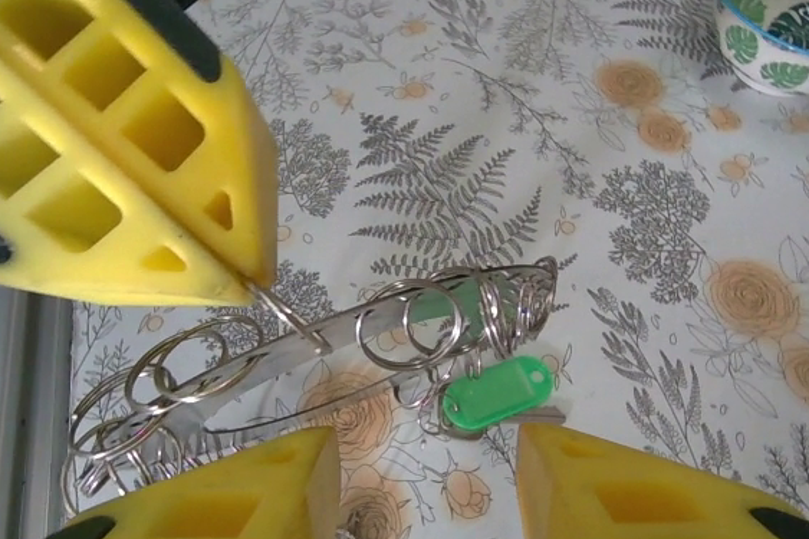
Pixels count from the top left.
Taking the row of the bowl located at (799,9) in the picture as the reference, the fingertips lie below it.
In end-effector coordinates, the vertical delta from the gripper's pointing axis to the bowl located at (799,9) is 0.055 m up.
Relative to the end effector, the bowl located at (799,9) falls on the right.
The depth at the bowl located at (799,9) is 0.348 m.
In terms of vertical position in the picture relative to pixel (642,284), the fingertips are further down.
